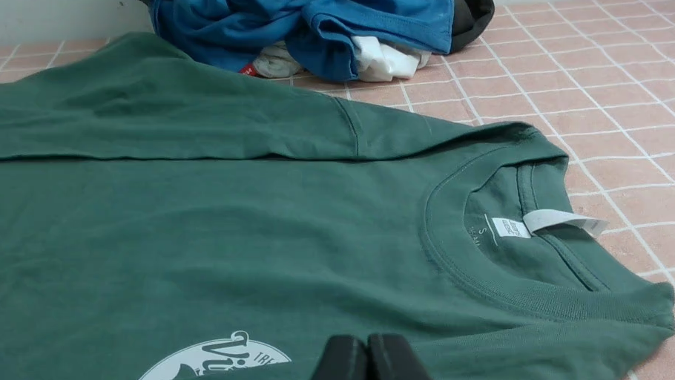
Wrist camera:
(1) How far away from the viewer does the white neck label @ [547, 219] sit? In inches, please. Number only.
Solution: 15.5
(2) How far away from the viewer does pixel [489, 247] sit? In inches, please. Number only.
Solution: 14.8
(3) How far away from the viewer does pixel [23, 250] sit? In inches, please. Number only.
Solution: 15.4
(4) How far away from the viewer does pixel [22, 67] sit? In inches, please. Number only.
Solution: 26.8
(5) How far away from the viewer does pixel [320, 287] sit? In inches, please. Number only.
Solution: 13.7
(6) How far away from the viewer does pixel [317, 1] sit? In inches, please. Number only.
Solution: 22.2
